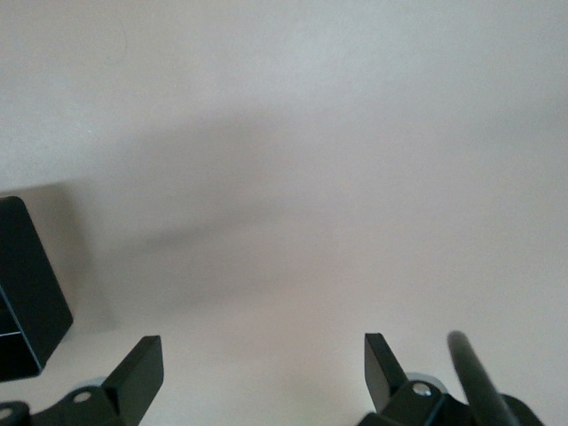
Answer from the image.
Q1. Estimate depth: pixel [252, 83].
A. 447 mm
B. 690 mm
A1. A.

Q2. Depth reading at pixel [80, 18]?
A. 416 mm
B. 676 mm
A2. A.

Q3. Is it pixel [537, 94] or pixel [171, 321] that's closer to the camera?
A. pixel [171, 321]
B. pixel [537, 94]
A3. B.

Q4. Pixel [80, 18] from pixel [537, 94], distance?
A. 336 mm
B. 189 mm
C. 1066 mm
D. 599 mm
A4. D.

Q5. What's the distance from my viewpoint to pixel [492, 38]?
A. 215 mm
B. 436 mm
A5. B.

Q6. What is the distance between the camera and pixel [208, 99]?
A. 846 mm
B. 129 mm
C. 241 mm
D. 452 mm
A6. D.

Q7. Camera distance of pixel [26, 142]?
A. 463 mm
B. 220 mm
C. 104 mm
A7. A.

